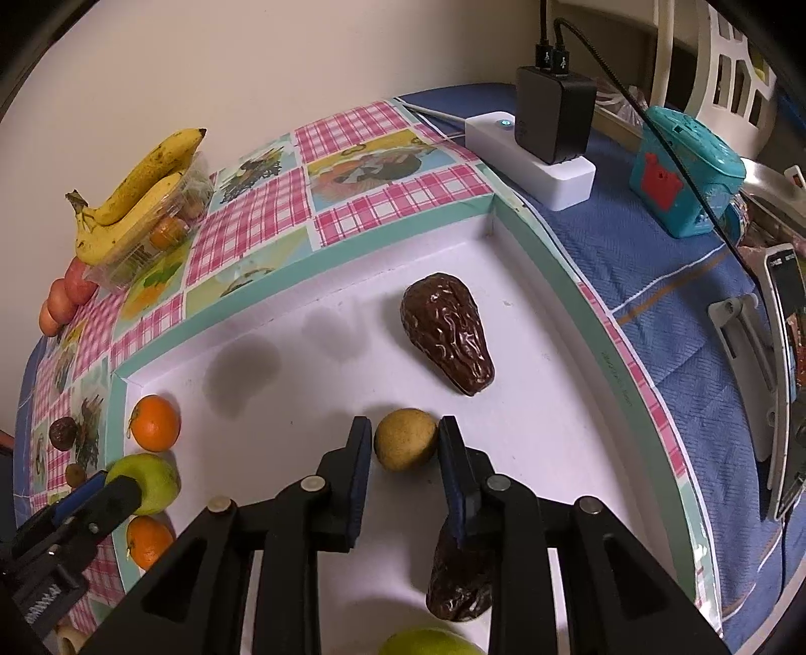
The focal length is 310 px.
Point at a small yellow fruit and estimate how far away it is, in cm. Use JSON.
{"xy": [406, 439], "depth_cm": 11.1}
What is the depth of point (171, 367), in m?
0.18
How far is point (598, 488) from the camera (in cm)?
10.6
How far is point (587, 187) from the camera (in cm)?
17.5
